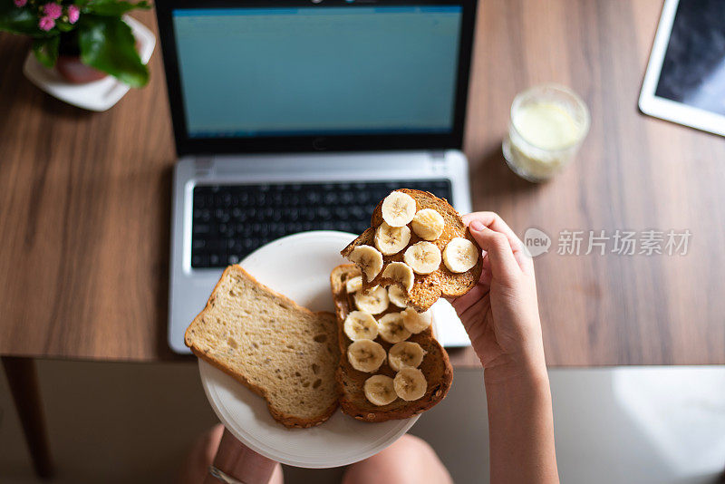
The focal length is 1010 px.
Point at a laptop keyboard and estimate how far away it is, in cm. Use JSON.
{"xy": [284, 214], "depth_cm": 106.3}
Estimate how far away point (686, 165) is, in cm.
110.2
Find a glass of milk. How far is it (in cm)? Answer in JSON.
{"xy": [545, 131], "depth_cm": 107.8}
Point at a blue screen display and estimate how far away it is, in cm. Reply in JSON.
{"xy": [317, 71], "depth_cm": 104.0}
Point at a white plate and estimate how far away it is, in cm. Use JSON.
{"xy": [251, 411], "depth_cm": 94.4}
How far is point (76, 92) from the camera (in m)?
1.107
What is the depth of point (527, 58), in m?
1.159
